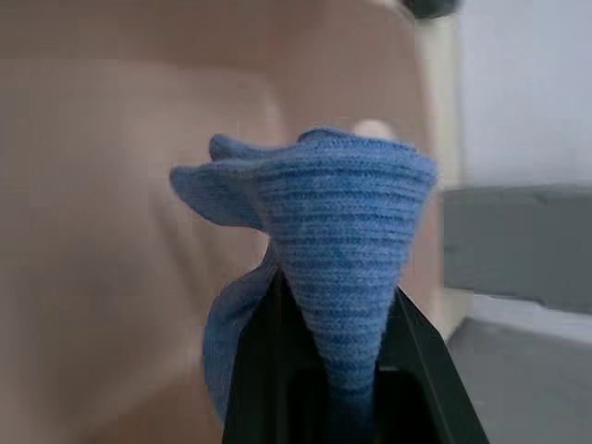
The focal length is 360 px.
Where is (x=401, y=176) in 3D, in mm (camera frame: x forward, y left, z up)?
(55, -16, 7)

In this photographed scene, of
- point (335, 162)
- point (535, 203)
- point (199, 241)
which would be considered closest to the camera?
point (335, 162)

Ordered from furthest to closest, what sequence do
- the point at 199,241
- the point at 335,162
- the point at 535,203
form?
the point at 535,203, the point at 199,241, the point at 335,162

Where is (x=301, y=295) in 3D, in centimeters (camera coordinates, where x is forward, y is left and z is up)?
(5.9, -0.1, -1.2)

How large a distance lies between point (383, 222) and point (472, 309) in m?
0.59

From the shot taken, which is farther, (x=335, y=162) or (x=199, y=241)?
(x=199, y=241)

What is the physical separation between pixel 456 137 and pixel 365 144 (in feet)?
1.60

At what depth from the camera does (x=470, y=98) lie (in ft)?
1.50

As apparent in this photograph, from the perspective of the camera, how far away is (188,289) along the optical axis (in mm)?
191

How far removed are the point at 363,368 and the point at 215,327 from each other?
59 mm

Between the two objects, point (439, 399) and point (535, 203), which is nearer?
point (439, 399)

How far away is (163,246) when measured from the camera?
7.10 inches

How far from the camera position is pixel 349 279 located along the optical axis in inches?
2.14

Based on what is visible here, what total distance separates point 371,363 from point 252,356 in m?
0.02

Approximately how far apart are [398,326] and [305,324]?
0.02m

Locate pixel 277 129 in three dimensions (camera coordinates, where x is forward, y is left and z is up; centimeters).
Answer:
(22.0, 1.1, 5.5)

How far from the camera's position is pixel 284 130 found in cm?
22.0

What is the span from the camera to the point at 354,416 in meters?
0.06

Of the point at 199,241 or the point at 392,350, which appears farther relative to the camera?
the point at 199,241

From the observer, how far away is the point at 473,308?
1.842ft

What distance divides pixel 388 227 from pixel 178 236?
5.94 inches

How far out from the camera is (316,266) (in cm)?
5.5

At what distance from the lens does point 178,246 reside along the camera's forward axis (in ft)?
0.61
